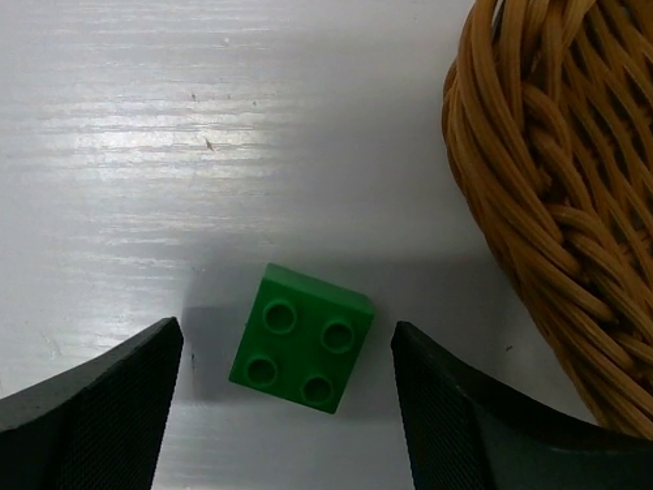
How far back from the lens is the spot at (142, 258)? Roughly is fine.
15 cm.
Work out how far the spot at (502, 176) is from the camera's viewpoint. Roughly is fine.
9 cm.
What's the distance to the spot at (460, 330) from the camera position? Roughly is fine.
15 cm.
